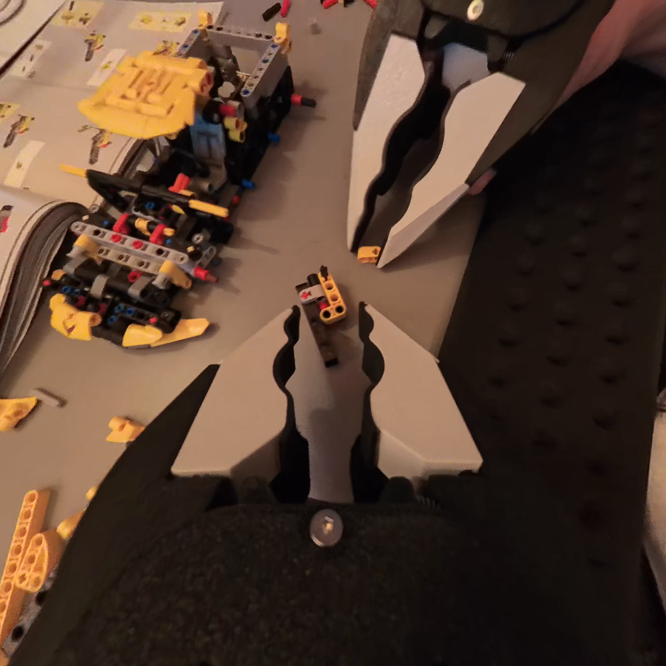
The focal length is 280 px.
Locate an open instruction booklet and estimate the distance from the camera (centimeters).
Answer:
(21,108), 25.6 centimeters

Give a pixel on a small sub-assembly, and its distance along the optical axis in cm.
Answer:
(333, 299), 16.9 cm

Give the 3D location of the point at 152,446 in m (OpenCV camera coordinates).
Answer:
(-0.044, 0.027, 0.067)

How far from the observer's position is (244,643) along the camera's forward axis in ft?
0.125

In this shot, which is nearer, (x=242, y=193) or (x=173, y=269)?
(x=173, y=269)

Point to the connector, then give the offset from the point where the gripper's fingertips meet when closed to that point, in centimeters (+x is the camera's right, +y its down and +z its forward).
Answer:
(368,253), offset (2.3, -3.7, 2.8)

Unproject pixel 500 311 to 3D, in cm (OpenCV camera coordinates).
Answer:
(9.0, -1.2, 15.0)

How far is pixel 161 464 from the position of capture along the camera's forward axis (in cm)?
6.4

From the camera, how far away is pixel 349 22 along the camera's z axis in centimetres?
26.3

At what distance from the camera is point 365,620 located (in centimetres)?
4.0

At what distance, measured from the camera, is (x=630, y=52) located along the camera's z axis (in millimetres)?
169

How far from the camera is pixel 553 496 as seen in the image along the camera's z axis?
0.191ft

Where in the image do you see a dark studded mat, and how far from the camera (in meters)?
(576, 324), 0.143 meters

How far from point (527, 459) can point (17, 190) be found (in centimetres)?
33.4

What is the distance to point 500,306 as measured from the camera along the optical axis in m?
0.151

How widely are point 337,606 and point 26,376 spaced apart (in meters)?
0.246

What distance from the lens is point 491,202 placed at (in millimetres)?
183

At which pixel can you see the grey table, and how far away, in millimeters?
[288,223], 202 millimeters

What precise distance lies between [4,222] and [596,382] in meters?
0.362

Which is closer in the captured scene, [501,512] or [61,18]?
[501,512]

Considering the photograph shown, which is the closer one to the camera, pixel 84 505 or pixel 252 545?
pixel 252 545

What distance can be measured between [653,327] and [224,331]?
0.767 feet
